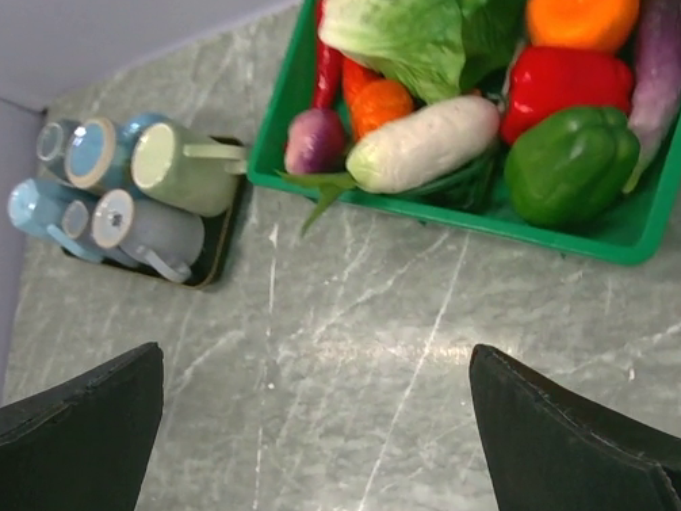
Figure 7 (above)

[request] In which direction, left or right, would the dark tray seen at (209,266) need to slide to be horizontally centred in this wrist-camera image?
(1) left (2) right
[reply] (2) right
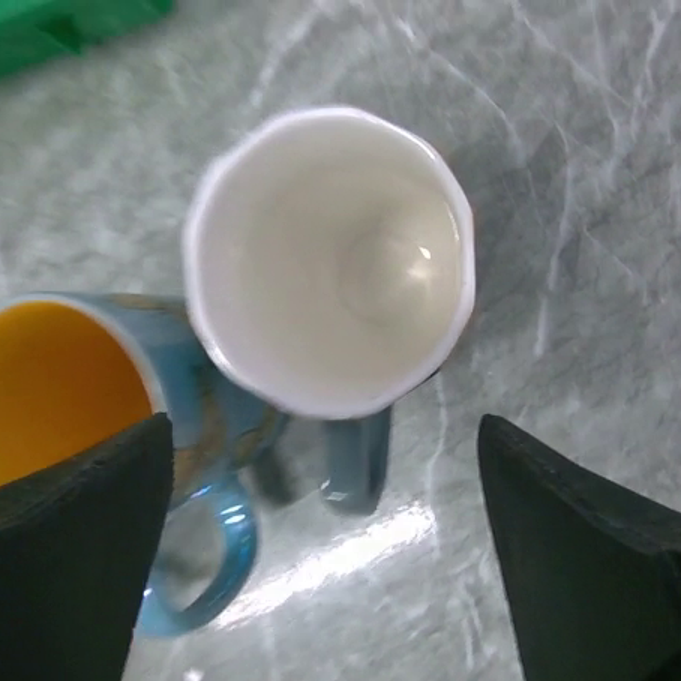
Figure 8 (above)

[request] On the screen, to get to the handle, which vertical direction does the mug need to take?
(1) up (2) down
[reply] (2) down
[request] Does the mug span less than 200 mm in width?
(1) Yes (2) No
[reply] (1) Yes
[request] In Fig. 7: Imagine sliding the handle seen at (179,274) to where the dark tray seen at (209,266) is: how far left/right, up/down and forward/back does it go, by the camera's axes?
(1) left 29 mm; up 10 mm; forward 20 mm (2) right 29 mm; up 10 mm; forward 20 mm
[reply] (2) right 29 mm; up 10 mm; forward 20 mm
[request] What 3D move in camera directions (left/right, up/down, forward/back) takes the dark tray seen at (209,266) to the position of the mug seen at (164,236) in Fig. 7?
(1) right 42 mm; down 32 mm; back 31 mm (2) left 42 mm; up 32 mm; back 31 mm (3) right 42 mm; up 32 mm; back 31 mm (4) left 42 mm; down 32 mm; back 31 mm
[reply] (2) left 42 mm; up 32 mm; back 31 mm
